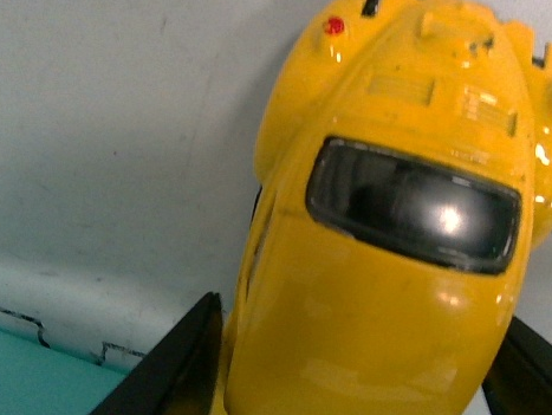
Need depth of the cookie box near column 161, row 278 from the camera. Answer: Cookie box not visible
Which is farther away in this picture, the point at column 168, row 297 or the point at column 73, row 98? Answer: The point at column 168, row 297
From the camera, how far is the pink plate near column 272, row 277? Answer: No pink plate visible
